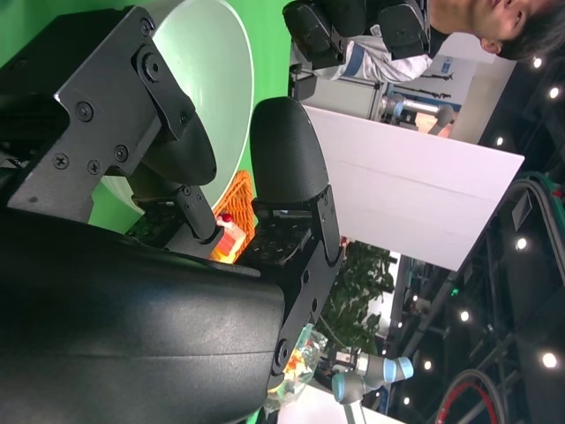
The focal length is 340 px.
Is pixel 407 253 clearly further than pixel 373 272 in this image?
No

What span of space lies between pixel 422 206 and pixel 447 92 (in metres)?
2.494

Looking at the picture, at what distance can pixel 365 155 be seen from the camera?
248.1cm

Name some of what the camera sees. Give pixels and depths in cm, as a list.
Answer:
- bowl [220, 70]: 34.7 cm

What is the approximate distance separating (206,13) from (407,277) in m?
5.022

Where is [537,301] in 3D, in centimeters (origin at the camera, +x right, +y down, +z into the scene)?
(270.0, 97.7, 366.2)

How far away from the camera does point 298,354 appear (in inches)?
42.30

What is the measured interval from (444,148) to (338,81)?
2.841ft

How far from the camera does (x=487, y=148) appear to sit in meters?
2.213

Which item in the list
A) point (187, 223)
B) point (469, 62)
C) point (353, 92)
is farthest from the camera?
point (469, 62)

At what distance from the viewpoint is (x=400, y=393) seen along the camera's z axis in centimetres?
468.1

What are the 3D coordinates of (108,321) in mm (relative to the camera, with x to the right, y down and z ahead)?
(-39, 24, 74)

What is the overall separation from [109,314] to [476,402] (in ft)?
16.520

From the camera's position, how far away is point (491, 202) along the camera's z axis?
7.771 feet

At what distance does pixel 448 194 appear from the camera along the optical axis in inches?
95.95

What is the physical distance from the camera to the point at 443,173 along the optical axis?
2.375 metres

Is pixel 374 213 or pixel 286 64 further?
pixel 374 213
